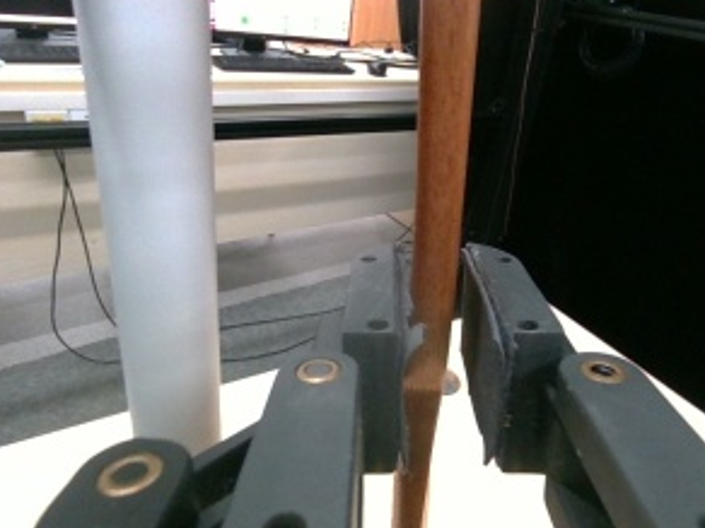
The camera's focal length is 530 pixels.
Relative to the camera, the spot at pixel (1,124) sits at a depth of 2.8 feet.
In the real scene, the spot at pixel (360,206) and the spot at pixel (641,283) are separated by 3.1 feet, point to point.
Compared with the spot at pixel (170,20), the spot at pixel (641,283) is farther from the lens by 4.3 feet.
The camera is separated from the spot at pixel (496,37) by 4.4 feet.
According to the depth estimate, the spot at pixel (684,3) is 3.9 feet from the camera.
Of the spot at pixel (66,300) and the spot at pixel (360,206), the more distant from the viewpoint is the spot at pixel (360,206).
